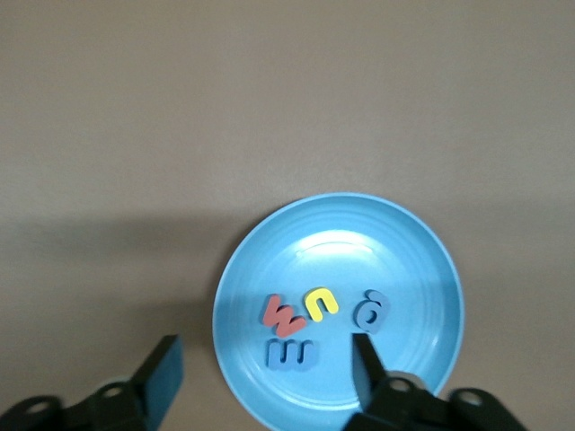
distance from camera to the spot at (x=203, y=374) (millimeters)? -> 280 mm
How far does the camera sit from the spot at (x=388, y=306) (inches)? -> 11.3 in
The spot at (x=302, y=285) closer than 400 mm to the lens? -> yep
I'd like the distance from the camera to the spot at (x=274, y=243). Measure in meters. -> 0.275 m
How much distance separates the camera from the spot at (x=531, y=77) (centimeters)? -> 30.8 cm
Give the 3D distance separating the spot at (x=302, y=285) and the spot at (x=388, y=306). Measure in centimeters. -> 7.4 cm
